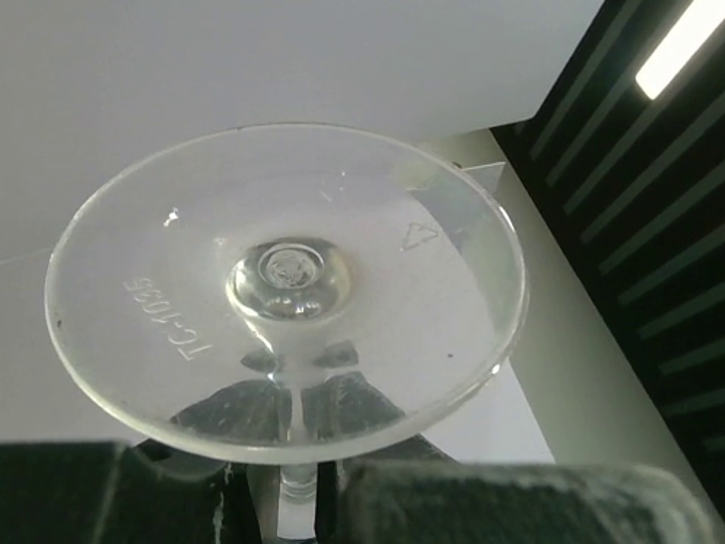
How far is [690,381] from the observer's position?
2177mm

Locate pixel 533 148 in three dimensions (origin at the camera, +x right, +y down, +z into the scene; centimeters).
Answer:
(76.9, -56.2, 257.6)

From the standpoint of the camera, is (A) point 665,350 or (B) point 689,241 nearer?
(B) point 689,241

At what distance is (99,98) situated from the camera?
67.0cm

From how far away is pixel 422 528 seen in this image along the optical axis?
31 millimetres

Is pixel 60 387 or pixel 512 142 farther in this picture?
pixel 512 142

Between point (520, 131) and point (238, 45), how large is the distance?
2.147 m

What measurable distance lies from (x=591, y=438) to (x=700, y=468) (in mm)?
440

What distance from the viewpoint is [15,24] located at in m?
0.547

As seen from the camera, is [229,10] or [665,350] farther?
[665,350]

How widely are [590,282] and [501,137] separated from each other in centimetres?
80.2

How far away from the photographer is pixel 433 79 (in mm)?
890

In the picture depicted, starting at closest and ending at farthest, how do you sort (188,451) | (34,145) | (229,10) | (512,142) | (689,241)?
(188,451) → (229,10) → (34,145) → (689,241) → (512,142)

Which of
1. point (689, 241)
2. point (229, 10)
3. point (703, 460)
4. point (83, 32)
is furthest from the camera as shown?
point (703, 460)

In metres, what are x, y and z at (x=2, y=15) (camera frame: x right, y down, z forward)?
(-0.360, -0.256, 0.535)

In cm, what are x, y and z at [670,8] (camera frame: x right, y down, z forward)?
(96.2, -82.7, 176.9)

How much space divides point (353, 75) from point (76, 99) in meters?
0.373

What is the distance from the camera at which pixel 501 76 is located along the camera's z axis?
0.954 m

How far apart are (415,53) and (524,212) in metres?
1.947

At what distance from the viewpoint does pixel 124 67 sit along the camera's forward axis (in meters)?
0.645

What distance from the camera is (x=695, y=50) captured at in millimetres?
1690

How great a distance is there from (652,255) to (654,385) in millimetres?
564

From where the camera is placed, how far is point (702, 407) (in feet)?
7.102
